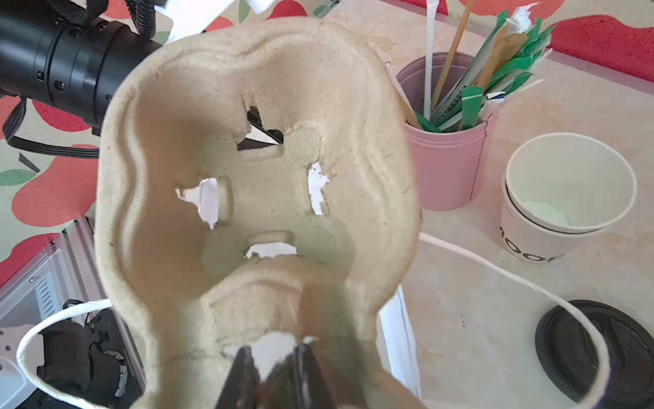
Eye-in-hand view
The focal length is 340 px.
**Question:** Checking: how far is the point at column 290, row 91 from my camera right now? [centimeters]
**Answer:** ~12.7 cm.

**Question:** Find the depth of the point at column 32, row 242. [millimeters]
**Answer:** ~587 mm.

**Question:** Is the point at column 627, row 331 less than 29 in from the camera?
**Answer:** Yep.

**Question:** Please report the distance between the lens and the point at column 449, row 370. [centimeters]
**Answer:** ~40.6 cm.

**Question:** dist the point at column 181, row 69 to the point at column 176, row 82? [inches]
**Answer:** ~0.2 in.

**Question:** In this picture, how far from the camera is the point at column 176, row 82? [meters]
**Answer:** ~0.114 m.

